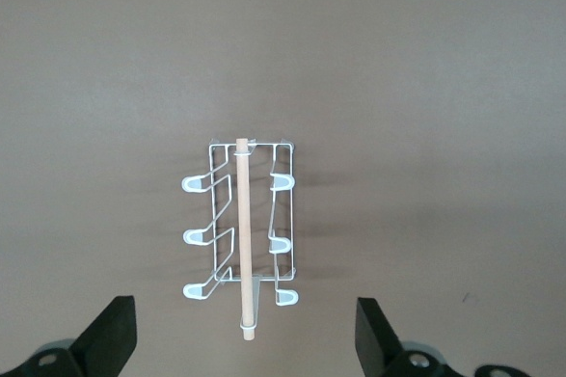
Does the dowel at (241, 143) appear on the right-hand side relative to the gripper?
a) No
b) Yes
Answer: a)
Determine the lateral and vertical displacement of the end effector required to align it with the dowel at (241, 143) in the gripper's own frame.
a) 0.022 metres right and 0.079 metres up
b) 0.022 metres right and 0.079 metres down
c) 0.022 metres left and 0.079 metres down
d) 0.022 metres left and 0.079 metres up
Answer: d)
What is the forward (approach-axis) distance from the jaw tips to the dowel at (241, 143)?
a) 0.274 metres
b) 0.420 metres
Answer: a)
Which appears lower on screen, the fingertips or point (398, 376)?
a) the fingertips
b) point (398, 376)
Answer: b)
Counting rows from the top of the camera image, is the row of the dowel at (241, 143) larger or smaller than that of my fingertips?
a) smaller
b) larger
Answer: a)
